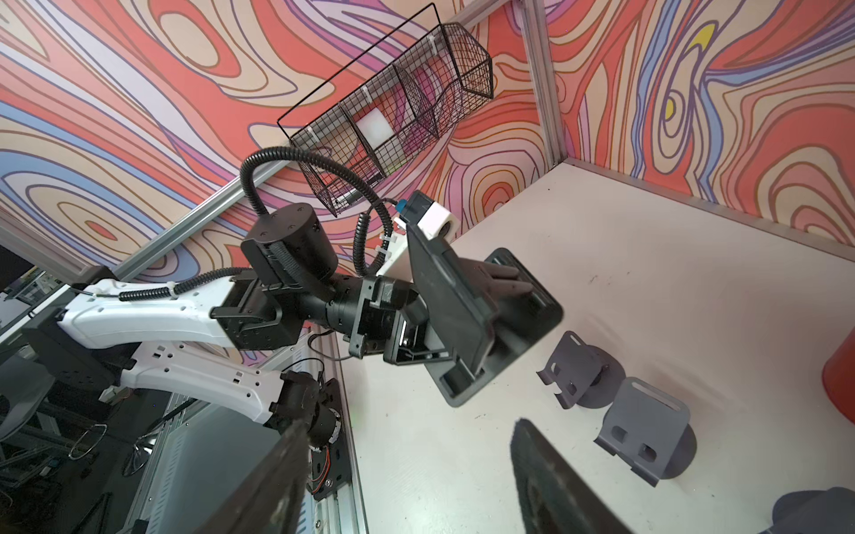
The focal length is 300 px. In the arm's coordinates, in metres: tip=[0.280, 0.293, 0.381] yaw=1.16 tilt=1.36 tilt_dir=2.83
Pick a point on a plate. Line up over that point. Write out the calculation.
Plate: pixel (444, 296)
Where the gripper would land: below the picture
Error right in the picture ≈ 0.008 m
Error up in the picture ≈ 0.074 m
Picture right, in the arm's axes = (cos(yaw), sin(yaw)) = (cos(1.16), sin(1.16)) = (0.399, 0.917)
Picture up, in the arm's axes = (-sin(yaw), cos(yaw)) = (-0.917, 0.399)
Move = error right × picture right + error up × picture up = 0.008 × (0.399, 0.917) + 0.074 × (-0.917, 0.399) = (-0.065, 0.037) m
New position = tip + move = (0.280, 0.293) + (-0.065, 0.037) = (0.215, 0.330) m
Length of the move = √((-0.065)² + 0.037²) = 0.075 m
Lined up before the move (within 0.02 m)? 0.075 ≥ 0.02, so no
